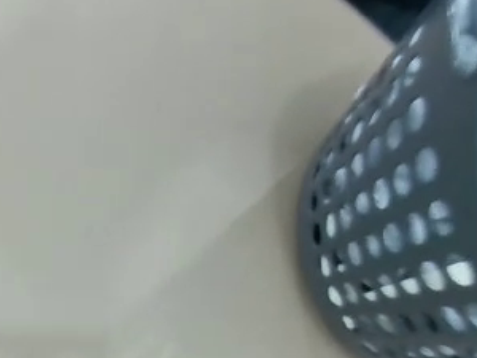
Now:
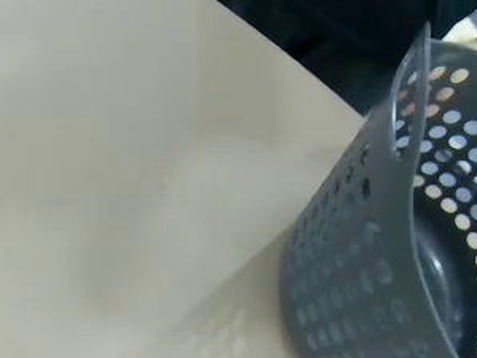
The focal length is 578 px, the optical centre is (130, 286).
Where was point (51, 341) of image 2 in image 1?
[31, 296]
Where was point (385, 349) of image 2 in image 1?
[431, 313]
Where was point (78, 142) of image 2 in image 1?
[62, 63]
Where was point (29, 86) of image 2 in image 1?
[5, 2]
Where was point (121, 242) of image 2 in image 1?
[112, 179]
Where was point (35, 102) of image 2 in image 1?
[12, 20]
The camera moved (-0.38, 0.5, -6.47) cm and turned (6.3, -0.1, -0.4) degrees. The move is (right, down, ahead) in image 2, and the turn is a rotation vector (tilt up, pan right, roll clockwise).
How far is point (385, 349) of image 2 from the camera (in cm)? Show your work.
Same point in image 1: (431, 313)
Lens distortion: too large to triangulate
Estimated depth ≈ 31.4 cm
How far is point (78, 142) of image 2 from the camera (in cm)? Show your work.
Same point in image 1: (62, 63)
Lens distortion: too large to triangulate
Estimated depth ≈ 46.0 cm
